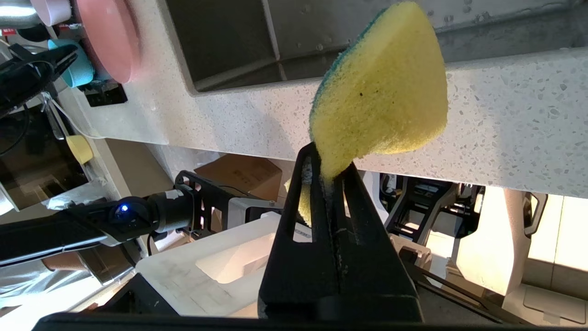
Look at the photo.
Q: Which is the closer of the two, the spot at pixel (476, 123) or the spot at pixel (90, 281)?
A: The spot at pixel (476, 123).
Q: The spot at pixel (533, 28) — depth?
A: 27.3cm.
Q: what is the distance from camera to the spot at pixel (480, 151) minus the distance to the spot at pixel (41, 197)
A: -99.7cm.
